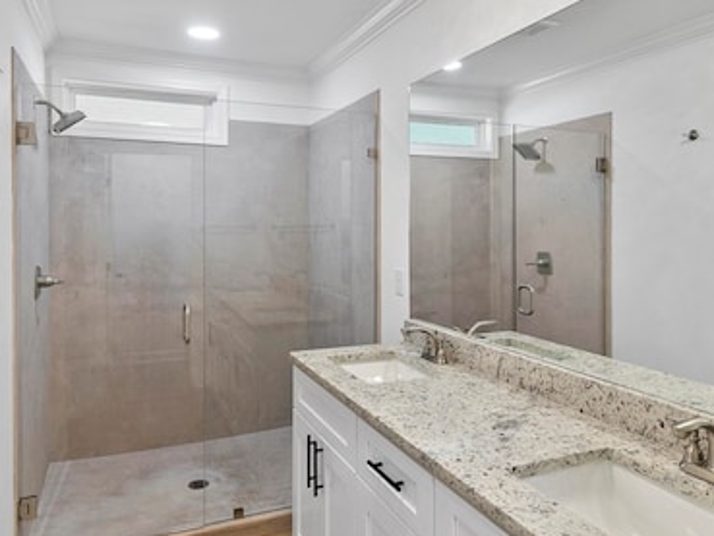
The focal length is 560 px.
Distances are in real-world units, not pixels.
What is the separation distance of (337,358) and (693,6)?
1.80m

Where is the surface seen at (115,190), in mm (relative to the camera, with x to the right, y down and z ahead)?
(-1364, -445, 3145)

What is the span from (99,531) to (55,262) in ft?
4.49

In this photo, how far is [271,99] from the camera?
387 cm

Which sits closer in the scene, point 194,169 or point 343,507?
point 343,507

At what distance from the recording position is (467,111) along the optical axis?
7.42 feet

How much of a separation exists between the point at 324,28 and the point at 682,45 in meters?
2.11

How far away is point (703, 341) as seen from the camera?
4.62 ft

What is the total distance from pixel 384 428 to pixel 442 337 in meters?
0.89

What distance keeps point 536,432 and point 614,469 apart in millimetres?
204

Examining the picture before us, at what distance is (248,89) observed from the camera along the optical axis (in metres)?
3.79

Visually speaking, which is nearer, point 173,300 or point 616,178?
point 616,178

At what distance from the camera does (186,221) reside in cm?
325

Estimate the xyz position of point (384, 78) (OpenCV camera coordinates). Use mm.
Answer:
(145, -1017, 2894)

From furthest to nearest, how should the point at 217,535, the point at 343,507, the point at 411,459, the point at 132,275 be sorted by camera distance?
1. the point at 132,275
2. the point at 217,535
3. the point at 343,507
4. the point at 411,459

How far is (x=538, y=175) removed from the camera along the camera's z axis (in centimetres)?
197

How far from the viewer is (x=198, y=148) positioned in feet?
10.7

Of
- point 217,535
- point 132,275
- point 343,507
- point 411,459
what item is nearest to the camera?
point 411,459

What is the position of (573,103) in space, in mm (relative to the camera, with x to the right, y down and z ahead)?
(711, -542, 1768)

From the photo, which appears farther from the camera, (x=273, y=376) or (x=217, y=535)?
(x=273, y=376)

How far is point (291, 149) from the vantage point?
359 centimetres

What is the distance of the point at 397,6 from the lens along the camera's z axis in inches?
104

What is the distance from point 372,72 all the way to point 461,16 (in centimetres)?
87
